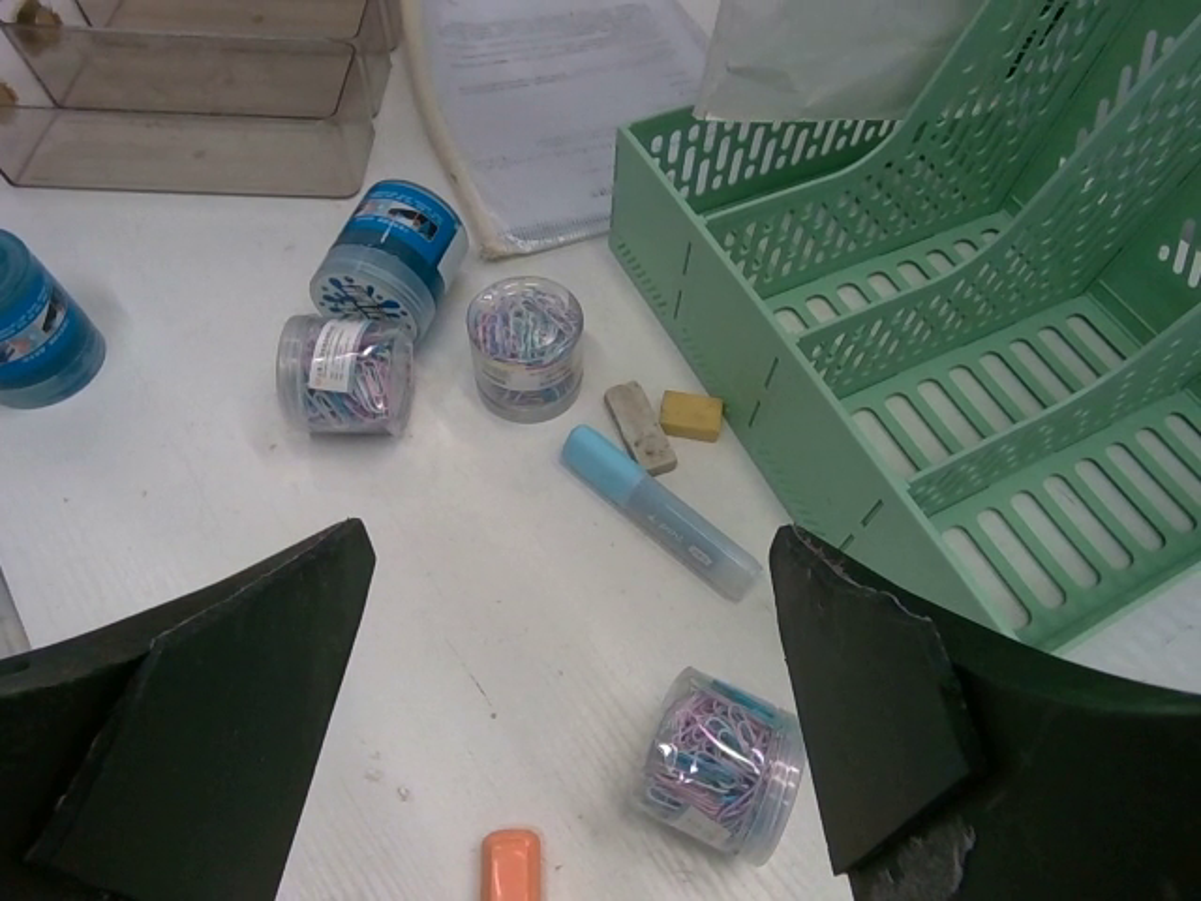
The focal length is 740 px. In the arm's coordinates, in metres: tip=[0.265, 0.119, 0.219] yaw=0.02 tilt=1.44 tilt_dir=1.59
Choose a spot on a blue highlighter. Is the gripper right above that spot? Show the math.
Blue highlighter: pixel (657, 513)
Where the gripper would land: (557, 741)
Offset right in the image ≈ 0.044 m
Offset up in the image ≈ 0.104 m
Image right, in the arm's axes = (cos(yaw), sin(yaw)) = (cos(0.02), sin(0.02)) = (1.000, 0.020)
Image up, in the arm's axes = (-sin(yaw), cos(yaw)) = (-0.020, 1.000)
Move = offset right × image right + offset up × image up = 0.044 × (1.000, 0.020) + 0.104 × (-0.020, 1.000) = (0.042, 0.105) m
Target = tip + move = (0.265, 0.119) + (0.042, 0.105) = (0.307, 0.224) m
Distance to move = √(0.042² + 0.105²) = 0.113 m
Lined up (within 0.02 m)? 0.113 ≥ 0.02, so no
